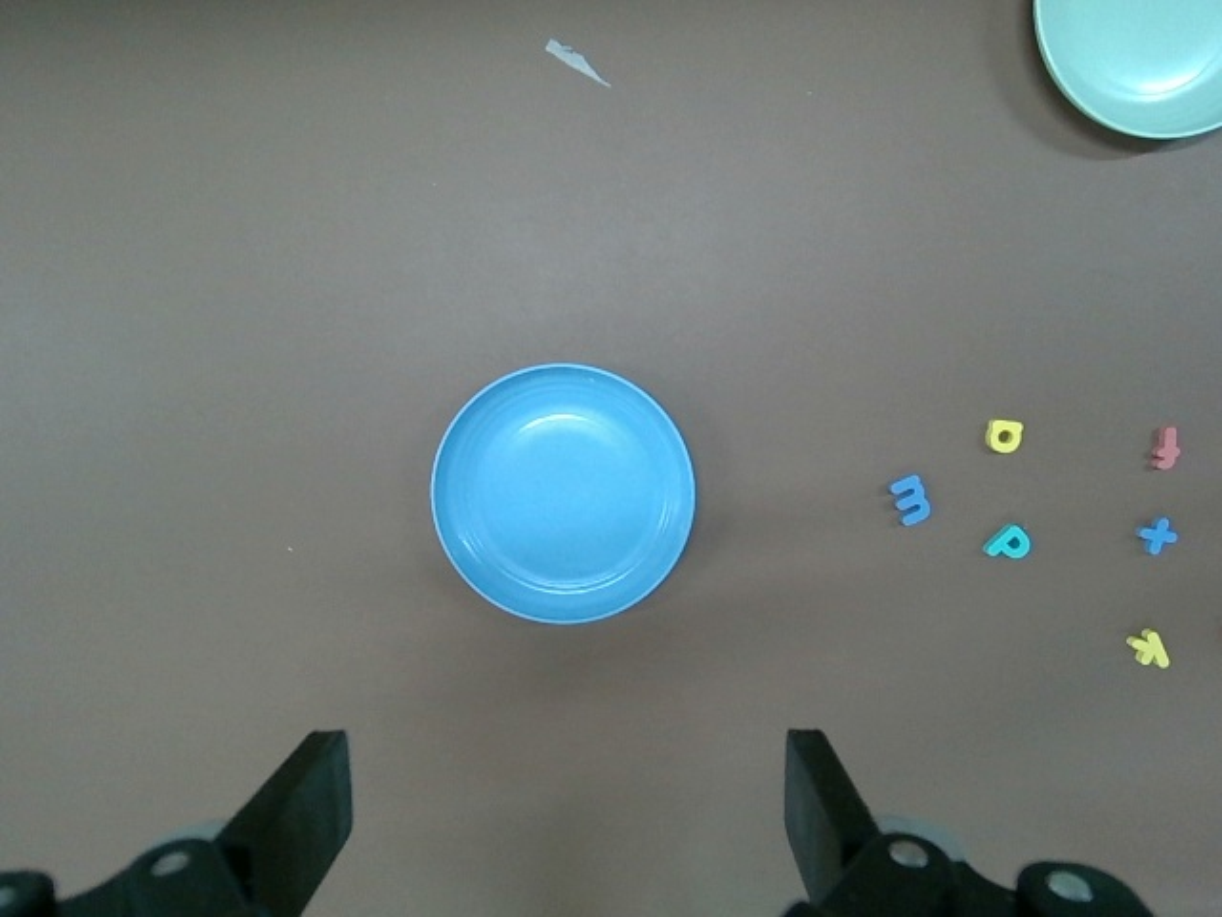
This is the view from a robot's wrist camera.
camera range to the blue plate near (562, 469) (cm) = 57.0
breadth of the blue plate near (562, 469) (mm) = 196
